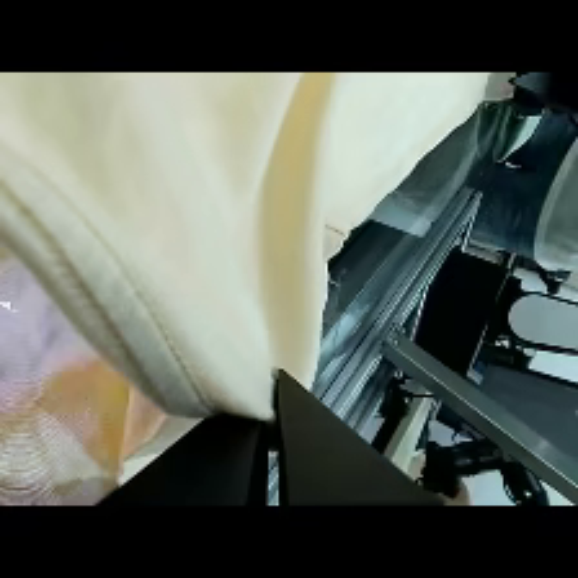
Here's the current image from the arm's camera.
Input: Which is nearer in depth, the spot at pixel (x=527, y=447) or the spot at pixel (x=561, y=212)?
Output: the spot at pixel (x=527, y=447)
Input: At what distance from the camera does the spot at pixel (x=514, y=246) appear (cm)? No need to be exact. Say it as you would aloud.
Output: one hundred thirty centimetres
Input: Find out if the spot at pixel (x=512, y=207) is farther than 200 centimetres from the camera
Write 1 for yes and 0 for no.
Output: 0
